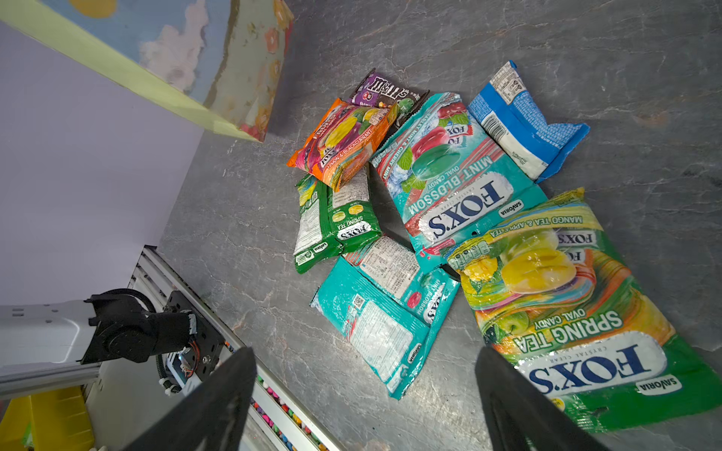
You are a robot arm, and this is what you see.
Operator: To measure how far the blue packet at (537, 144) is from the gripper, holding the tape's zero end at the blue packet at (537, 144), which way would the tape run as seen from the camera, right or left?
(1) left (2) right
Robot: (1) left
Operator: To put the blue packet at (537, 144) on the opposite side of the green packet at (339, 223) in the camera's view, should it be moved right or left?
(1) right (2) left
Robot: (2) left
